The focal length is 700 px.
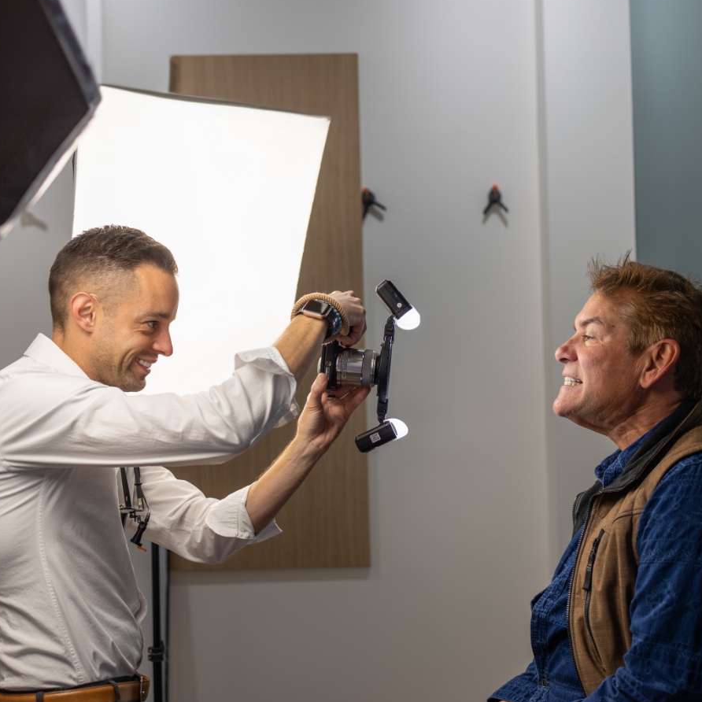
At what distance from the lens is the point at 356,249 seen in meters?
2.81

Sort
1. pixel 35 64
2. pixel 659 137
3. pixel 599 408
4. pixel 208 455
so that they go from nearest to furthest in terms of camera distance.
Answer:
pixel 35 64 < pixel 208 455 < pixel 599 408 < pixel 659 137

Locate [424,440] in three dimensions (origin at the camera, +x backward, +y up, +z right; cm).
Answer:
(-282, -36, 29)

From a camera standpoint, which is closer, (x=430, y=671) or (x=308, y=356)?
(x=308, y=356)

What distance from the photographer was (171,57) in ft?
9.17

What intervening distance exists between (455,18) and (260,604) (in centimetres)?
247

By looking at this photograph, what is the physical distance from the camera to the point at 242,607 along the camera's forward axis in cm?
276

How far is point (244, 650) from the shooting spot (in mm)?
2745

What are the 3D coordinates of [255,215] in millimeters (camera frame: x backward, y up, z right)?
(-1833, 353, -249)

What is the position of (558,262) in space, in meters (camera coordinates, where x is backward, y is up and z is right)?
(-2.74, 0.34, 0.80)

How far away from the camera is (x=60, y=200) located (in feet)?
8.51

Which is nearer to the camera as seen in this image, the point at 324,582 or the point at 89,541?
the point at 89,541

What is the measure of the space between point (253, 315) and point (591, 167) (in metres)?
1.63

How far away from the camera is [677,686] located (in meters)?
1.16

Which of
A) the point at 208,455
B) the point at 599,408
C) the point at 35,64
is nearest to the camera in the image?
the point at 35,64

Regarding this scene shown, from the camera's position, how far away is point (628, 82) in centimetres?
277

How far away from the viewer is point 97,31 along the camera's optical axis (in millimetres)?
2733

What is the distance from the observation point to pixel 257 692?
2.74 m

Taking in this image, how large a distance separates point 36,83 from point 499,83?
8.59 ft

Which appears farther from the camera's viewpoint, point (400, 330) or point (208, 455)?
point (400, 330)

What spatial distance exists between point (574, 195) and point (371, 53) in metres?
0.99

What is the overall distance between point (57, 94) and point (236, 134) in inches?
51.9

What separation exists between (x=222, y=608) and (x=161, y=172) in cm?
175
